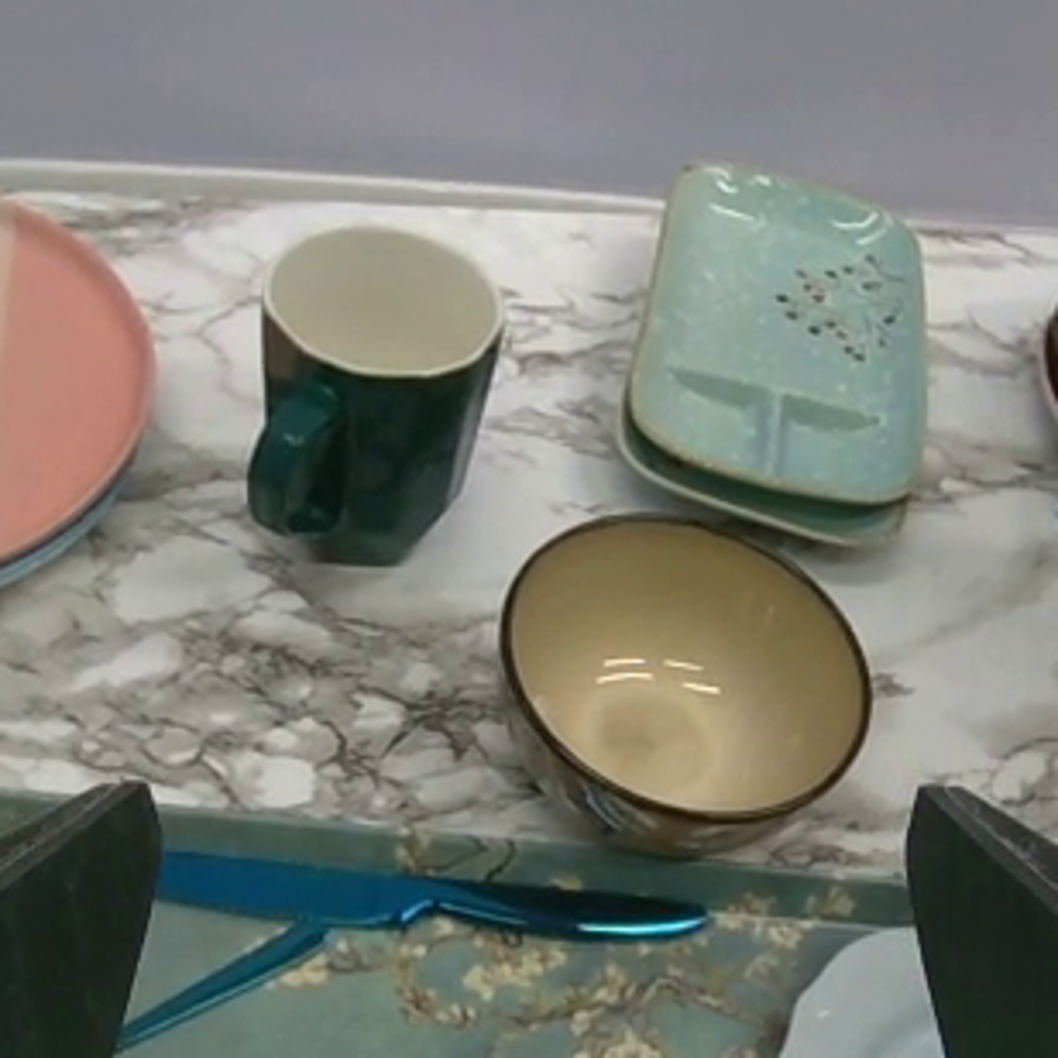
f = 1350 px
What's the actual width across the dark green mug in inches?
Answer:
2.9
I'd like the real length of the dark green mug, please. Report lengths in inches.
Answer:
4.9
